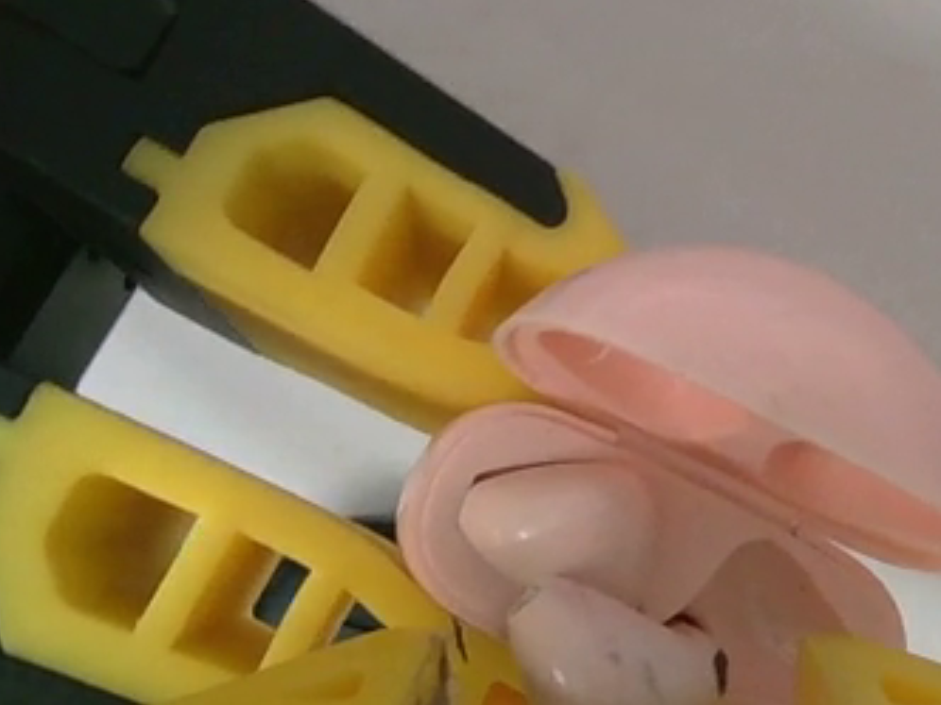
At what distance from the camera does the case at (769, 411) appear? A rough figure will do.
Roughly 9 cm.
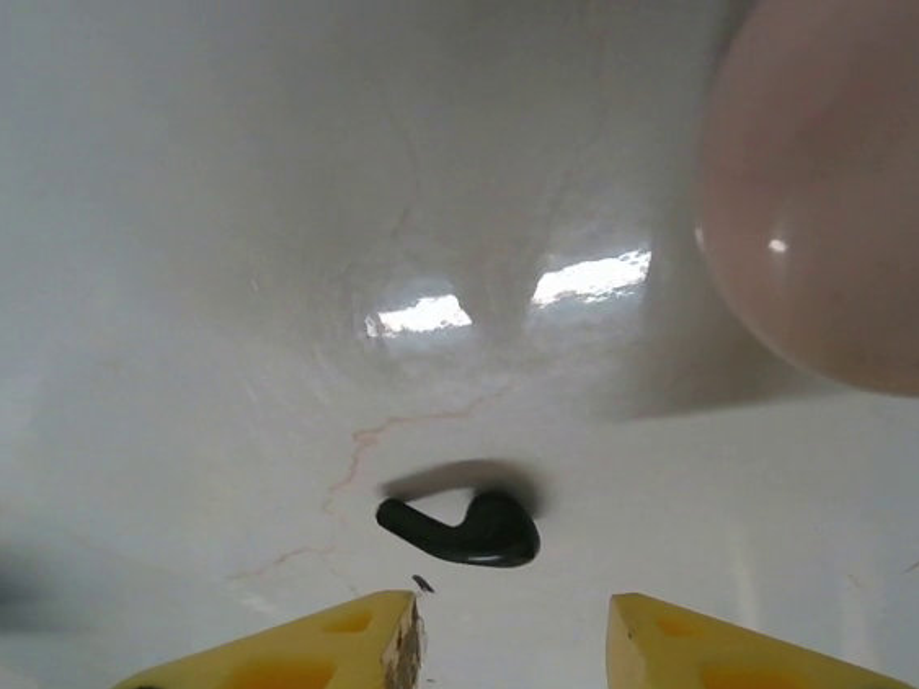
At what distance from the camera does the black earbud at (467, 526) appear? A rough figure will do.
Roughly 12 cm.
